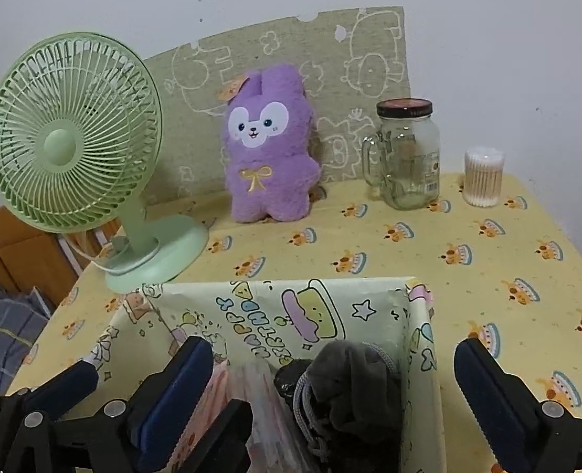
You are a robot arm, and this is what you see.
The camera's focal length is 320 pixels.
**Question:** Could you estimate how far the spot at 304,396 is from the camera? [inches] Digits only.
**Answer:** 6

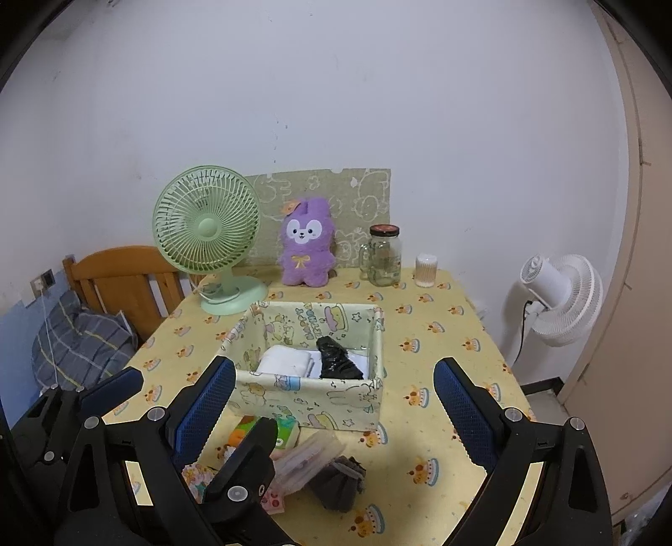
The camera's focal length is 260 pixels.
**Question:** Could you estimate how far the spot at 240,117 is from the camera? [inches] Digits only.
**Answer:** 22

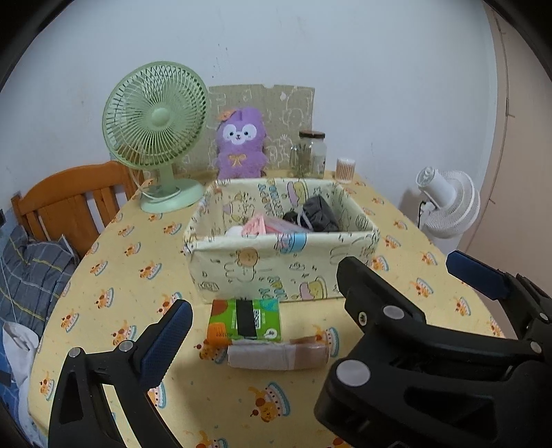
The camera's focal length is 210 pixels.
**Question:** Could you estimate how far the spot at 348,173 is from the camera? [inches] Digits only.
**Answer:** 22

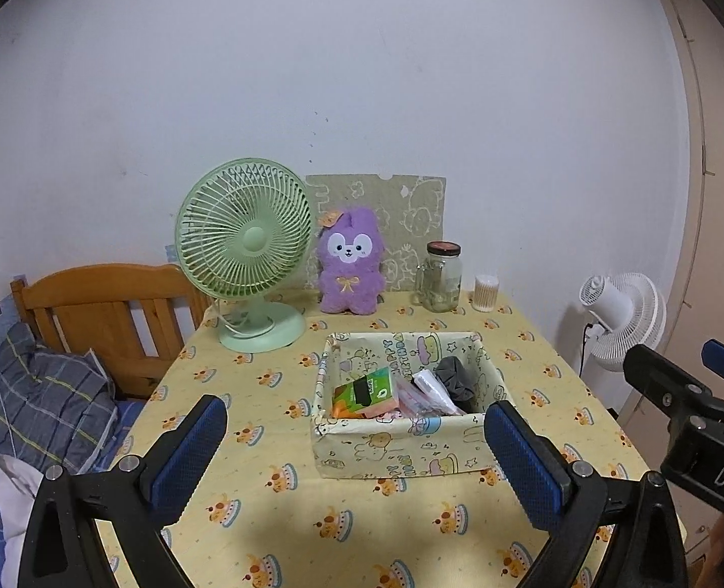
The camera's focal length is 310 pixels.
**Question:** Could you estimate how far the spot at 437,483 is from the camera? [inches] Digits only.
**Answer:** 11

